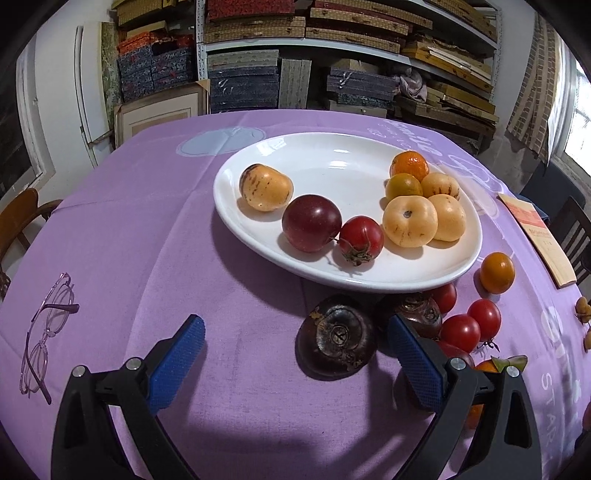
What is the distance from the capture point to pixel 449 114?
0.956 m

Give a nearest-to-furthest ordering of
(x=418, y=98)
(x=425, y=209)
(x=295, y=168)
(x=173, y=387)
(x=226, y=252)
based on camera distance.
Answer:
(x=173, y=387)
(x=425, y=209)
(x=226, y=252)
(x=295, y=168)
(x=418, y=98)

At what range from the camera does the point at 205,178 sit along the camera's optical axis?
0.262 metres

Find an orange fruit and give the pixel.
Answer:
(497,272)

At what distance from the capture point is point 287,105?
1118 millimetres

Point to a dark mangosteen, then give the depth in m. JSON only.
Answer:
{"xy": [337, 336], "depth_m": 0.115}

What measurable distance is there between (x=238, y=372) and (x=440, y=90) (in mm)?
1635

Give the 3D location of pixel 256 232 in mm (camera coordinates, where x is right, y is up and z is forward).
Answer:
(-31, 15, 173)

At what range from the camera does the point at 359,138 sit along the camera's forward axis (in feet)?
0.930

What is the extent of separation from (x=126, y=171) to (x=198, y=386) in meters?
0.376

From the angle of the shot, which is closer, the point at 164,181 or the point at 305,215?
the point at 305,215

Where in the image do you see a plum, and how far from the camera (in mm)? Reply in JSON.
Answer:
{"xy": [311, 223], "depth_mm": 145}

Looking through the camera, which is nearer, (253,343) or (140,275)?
(253,343)

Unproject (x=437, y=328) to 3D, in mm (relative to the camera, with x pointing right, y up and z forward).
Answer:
(82, -45, 109)

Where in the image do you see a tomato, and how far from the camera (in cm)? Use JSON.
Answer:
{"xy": [361, 238], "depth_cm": 14.1}

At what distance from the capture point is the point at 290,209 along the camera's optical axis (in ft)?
0.491

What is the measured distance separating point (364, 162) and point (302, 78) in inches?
43.97

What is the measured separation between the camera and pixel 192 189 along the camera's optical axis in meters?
0.244

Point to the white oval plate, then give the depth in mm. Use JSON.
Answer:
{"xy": [332, 155], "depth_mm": 280}

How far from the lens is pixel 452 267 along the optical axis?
0.135 metres

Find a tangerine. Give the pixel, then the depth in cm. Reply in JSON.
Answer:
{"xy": [409, 165], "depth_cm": 20.5}

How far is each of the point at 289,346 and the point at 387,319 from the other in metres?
0.060

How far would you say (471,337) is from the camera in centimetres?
10.3
